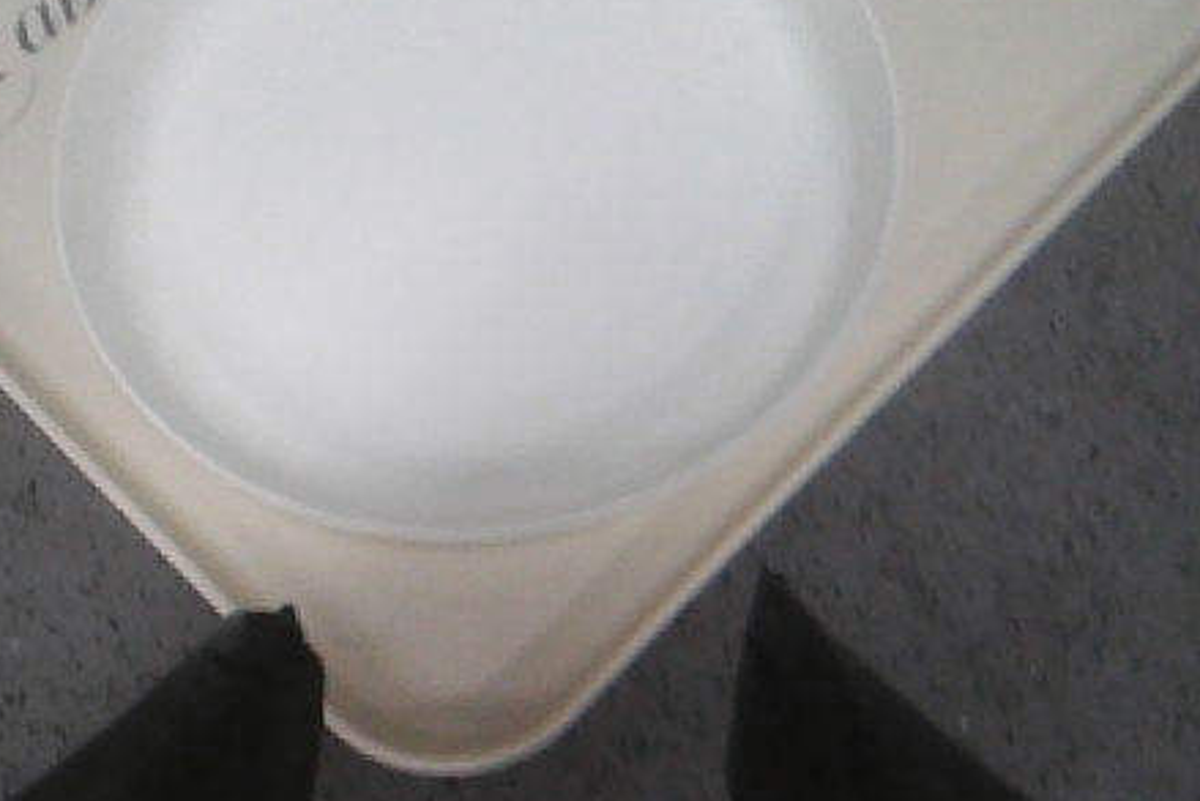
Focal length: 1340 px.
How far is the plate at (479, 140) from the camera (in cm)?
29.4
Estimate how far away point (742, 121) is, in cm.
30.9
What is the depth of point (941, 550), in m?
0.28
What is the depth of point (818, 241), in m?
0.30
